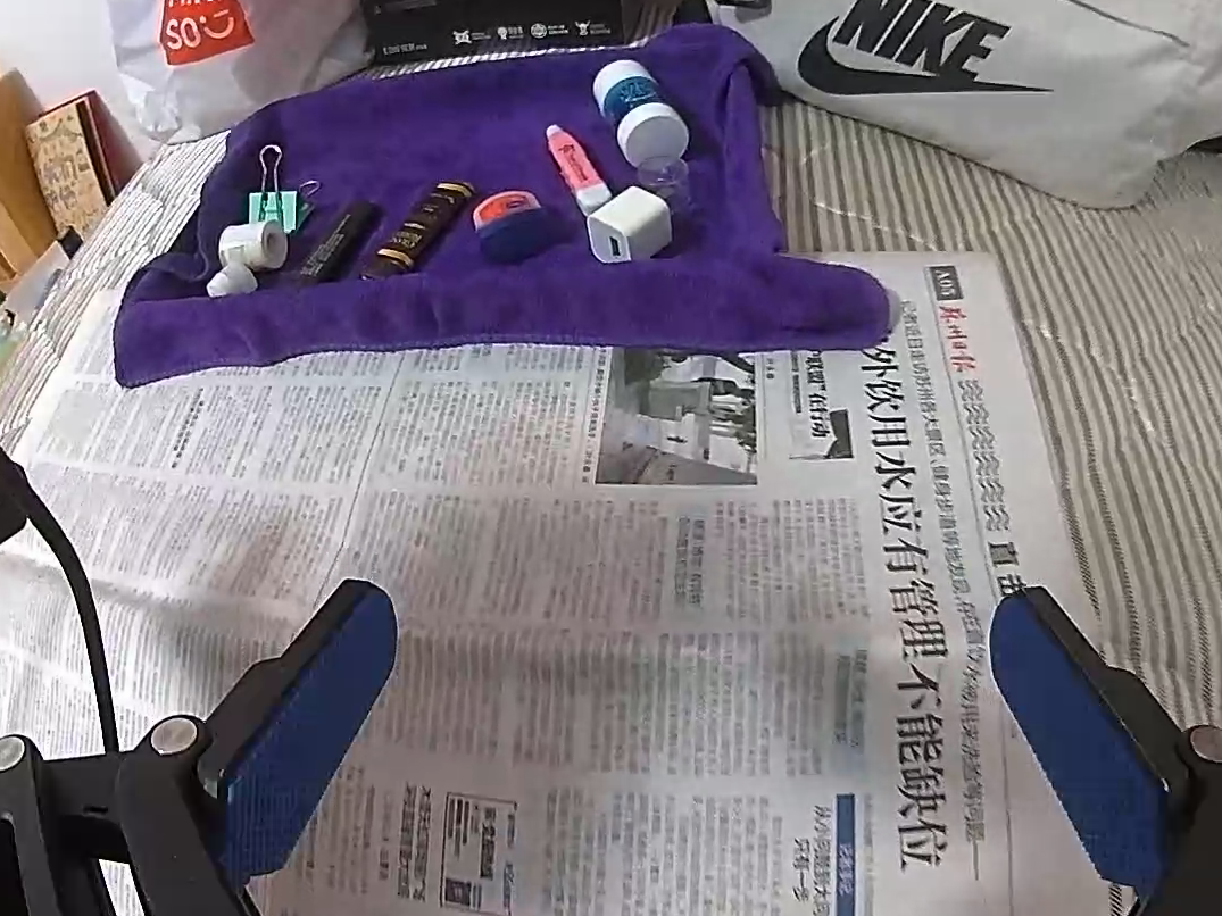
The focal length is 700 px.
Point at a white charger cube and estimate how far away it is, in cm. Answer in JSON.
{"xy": [633, 227], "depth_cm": 30.1}
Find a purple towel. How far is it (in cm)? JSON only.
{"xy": [722, 289], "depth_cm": 27.3}
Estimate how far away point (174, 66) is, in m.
0.388
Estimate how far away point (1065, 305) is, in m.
0.306
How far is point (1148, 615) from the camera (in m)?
0.210
